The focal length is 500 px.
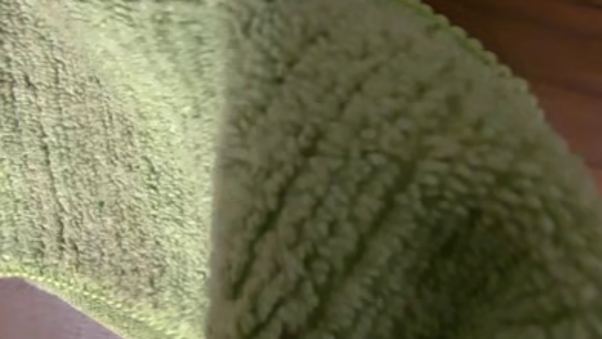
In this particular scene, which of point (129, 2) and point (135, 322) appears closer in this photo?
point (129, 2)

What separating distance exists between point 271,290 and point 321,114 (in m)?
0.03

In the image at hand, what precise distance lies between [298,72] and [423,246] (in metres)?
0.04

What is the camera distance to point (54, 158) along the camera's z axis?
133mm

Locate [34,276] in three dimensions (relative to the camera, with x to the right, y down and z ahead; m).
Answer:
(-0.084, 0.034, 0.152)

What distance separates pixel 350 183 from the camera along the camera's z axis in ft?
0.25

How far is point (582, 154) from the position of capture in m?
0.13

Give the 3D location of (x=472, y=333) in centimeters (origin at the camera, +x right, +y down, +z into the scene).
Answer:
(2.5, 2.4, 7.5)

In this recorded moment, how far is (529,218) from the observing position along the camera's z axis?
7.3cm

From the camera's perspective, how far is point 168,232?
13.3 centimetres

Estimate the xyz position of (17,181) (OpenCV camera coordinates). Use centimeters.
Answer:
(-8.1, 0.4, 13.8)

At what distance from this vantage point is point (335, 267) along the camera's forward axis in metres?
0.07

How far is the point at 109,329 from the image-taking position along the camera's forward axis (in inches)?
6.26

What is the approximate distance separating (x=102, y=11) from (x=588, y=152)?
0.394 feet

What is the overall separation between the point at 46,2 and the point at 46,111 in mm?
30

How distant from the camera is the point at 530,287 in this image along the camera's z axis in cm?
7.2

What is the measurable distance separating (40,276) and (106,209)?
0.04m

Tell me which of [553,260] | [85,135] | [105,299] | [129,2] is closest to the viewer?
[553,260]

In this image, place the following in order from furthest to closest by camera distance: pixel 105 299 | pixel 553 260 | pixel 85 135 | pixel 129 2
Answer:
pixel 105 299, pixel 85 135, pixel 129 2, pixel 553 260

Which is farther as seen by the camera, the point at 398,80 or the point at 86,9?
the point at 86,9

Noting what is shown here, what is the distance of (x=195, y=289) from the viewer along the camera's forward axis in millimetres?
136

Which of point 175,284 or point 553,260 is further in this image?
point 175,284
